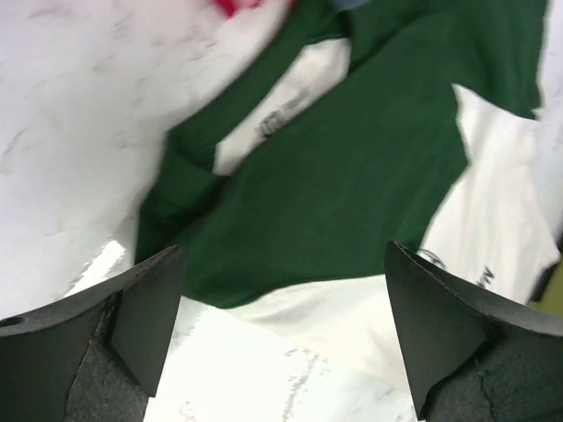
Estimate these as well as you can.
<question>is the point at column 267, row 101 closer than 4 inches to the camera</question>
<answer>no</answer>
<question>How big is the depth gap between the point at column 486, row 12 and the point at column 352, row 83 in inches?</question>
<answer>Taking the point at column 352, row 83 as the reference, the point at column 486, row 12 is farther away by 2.6 inches.</answer>
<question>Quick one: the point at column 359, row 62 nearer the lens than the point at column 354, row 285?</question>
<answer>yes</answer>
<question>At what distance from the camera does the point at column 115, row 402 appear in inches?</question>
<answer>Along the camera's viewing axis, the point at column 115, row 402 is 3.6 inches out.</answer>
